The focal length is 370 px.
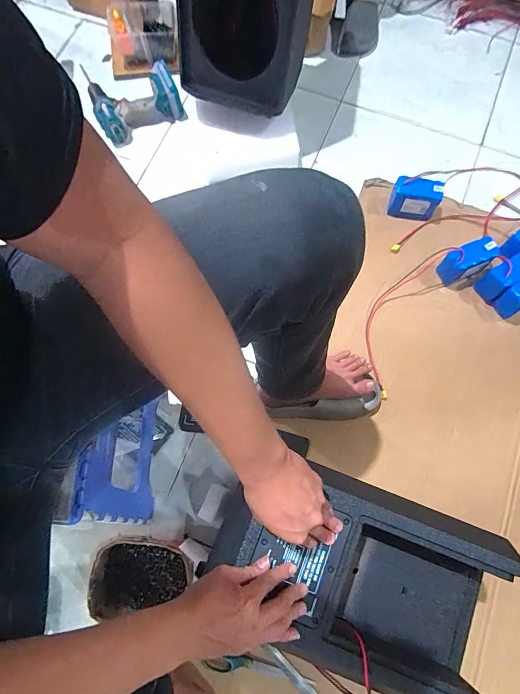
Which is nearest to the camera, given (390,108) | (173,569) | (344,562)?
(344,562)

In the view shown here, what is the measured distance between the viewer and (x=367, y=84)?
1159 millimetres

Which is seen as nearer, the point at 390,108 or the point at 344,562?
the point at 344,562

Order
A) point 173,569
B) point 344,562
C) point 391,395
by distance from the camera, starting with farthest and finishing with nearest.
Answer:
point 391,395 → point 173,569 → point 344,562

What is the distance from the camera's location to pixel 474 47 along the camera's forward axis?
114.7 cm

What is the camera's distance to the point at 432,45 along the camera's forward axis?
118.5 centimetres

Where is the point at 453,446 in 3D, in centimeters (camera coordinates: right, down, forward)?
(43.0, 22.9, 77.8)

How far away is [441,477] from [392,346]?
1.025ft

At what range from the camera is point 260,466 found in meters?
0.349

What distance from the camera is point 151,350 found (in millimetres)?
291

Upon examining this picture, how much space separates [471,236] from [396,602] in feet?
2.800

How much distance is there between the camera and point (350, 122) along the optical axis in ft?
3.688

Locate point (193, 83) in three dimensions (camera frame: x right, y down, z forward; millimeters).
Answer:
(-148, -579, 943)

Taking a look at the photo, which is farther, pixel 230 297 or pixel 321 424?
pixel 321 424

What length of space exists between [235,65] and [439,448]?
3.472 ft

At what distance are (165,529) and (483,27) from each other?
5.267 ft

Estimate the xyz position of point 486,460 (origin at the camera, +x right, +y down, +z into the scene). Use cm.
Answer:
(49.7, 25.6, 76.5)

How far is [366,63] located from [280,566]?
4.342ft

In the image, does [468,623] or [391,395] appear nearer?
[468,623]

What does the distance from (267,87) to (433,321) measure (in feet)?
2.110

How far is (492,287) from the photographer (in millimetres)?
865

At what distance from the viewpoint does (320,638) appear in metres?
0.395

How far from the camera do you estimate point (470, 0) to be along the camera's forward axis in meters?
1.200
